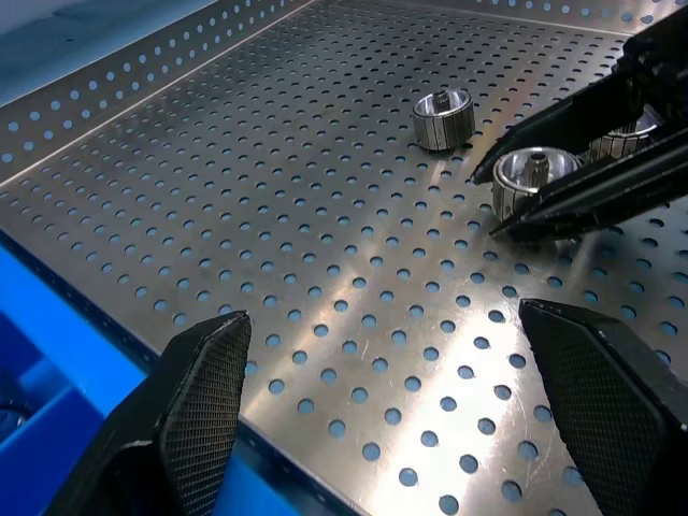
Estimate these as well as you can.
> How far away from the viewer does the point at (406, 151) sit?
Close to 267 mm.
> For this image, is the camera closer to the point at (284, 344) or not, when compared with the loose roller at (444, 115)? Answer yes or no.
Yes
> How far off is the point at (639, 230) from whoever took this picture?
Approximately 204 mm.
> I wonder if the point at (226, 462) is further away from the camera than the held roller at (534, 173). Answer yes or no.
No
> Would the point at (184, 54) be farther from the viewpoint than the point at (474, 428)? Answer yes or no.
Yes
